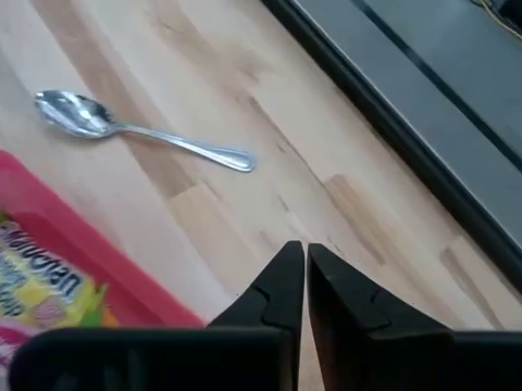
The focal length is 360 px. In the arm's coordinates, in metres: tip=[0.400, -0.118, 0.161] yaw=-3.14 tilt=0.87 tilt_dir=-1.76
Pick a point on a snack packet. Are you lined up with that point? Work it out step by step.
Snack packet: pixel (8, 292)
Going straight down, the gripper lands at: (234, 330)
Error right in the picture ~ -0.126 m
Error up in the picture ~ 0.006 m
Picture right, in the arm's axes = (cos(yaw), sin(yaw)) = (cos(-3.14), sin(-3.14)) = (-1.000, -0.002)
Picture up, in the arm's axes = (-sin(yaw), cos(yaw)) = (0.002, -1.000)
Move = error right * picture right + error up * picture up = -0.126 * (-1.000, -0.002) + 0.006 * (0.002, -1.000) = (0.126, -0.006) m
New position = tip + move = (0.400, -0.118) + (0.126, -0.006) = (0.526, -0.124) m
Length of the move = sqrt(0.126**2 + (-0.006)**2) = 0.126 m
Lined up (within 0.02 m)? 0.126 >= 0.02, so no
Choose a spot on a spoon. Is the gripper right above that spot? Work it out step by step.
Spoon: pixel (75, 113)
Going straight down, the gripper lands at: (234, 330)
Error right in the picture ~ -0.139 m
Error up in the picture ~ 0.152 m
Picture right, in the arm's axes = (cos(yaw), sin(yaw)) = (cos(-3.14), sin(-3.14)) = (-1.000, -0.002)
Picture up, in the arm's axes = (-sin(yaw), cos(yaw)) = (0.002, -1.000)
Move = error right * picture right + error up * picture up = -0.139 * (-1.000, -0.002) + 0.152 * (0.002, -1.000) = (0.139, -0.152) m
New position = tip + move = (0.400, -0.118) + (0.139, -0.152) = (0.539, -0.270) m
Length of the move = sqrt(0.139**2 + (-0.152)**2) = 0.206 m
Lined up (within 0.02 m)? 0.206 >= 0.02, so no
